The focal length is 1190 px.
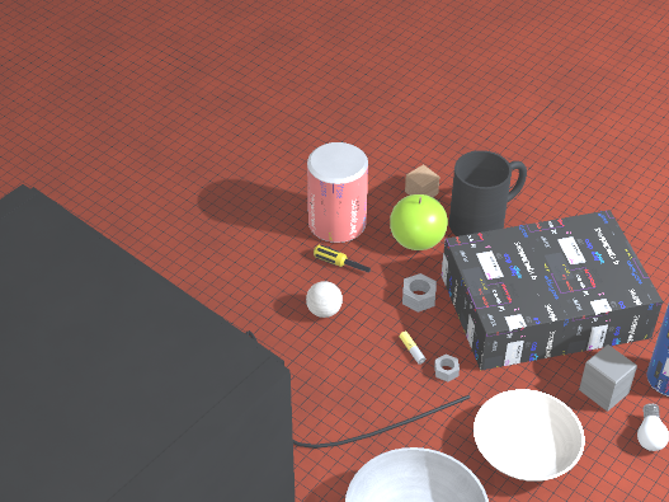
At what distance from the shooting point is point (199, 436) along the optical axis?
0.746 m

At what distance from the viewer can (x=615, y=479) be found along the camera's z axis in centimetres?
126.8

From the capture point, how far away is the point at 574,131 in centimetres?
165.1

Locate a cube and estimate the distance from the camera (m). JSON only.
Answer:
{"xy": [422, 182], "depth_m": 1.536}

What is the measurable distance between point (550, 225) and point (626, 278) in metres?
0.114

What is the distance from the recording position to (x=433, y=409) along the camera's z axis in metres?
1.322

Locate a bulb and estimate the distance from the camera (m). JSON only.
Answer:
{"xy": [653, 430], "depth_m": 1.274}

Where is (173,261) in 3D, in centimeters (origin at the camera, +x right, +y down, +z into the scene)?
(-20.2, 1.3, 148.1)

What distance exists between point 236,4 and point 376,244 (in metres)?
0.561

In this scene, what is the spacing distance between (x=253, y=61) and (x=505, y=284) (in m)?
0.596

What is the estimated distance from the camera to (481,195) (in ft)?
4.733

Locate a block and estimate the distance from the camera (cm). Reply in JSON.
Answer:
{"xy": [607, 378], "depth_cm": 129.5}

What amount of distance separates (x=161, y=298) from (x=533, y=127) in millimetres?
942

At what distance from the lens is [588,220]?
1.438 meters

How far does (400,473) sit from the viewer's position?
124.9 centimetres

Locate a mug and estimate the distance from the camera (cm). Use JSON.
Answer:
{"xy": [483, 202], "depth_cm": 145.2}

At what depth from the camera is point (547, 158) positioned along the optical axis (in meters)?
1.614

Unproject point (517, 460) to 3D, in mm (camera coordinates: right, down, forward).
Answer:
(194, 223, 1278)
